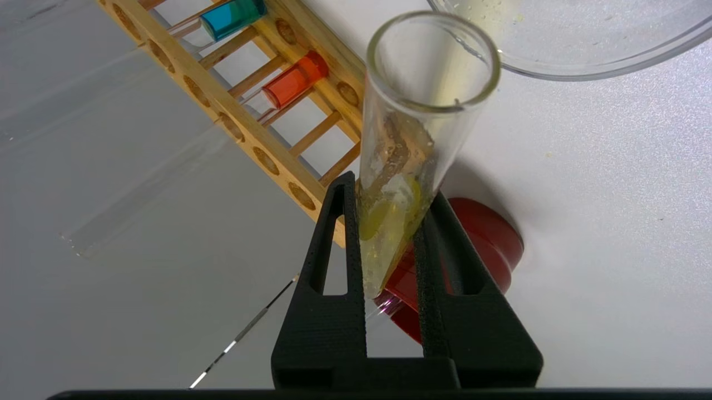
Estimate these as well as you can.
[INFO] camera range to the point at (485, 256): 23.1 centimeters
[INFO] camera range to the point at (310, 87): 24.1 centimeters
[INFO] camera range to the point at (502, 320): 7.5 centimeters
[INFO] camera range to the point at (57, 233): 36.2 centimeters
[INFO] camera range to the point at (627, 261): 19.8 centimeters
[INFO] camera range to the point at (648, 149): 14.6 centimeters
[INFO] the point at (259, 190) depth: 42.1 centimeters
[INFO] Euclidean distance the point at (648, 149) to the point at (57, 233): 47.8 centimeters
